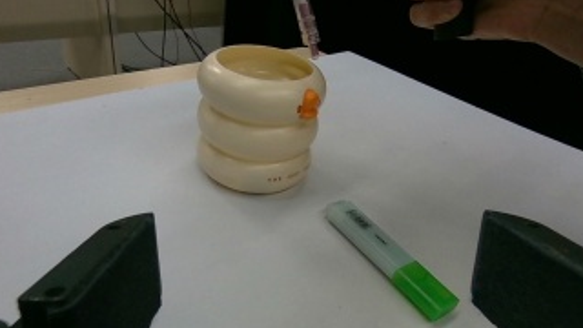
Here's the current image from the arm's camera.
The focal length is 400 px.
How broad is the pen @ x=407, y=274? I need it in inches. About 0.9 inches
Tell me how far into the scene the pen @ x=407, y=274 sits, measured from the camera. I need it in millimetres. About 270 millimetres
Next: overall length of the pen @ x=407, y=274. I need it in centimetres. About 11.6 centimetres
